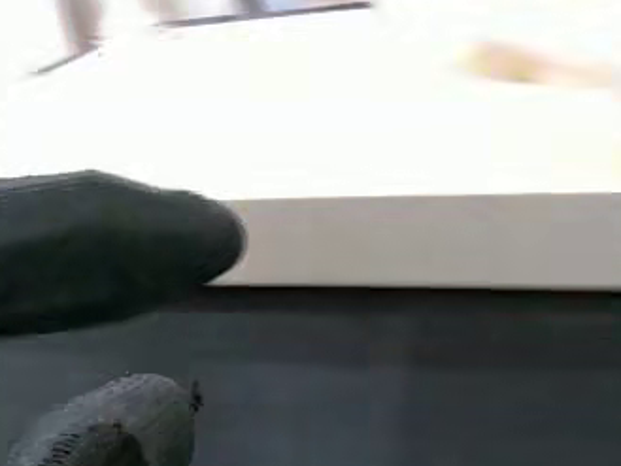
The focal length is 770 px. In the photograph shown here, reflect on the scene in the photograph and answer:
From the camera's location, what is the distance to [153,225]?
0.515ft

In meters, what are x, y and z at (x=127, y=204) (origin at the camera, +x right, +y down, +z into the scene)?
(-0.036, -0.005, 0.156)

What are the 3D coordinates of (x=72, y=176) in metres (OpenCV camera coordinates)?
(-0.047, -0.011, 0.159)

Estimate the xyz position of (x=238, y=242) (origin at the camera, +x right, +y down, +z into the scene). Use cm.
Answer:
(-1.5, 0.2, 17.0)

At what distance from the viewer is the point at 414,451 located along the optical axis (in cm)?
20.4

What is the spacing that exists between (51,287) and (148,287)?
1.8 centimetres

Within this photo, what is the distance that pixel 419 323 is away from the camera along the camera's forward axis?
0.251 m

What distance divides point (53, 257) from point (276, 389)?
0.100 m

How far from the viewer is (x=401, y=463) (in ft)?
0.660

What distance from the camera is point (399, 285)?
0.268 metres

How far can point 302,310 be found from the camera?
26.5 cm

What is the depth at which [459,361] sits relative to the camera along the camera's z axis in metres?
0.232

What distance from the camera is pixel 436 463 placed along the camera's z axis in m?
0.199

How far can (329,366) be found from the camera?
239 mm
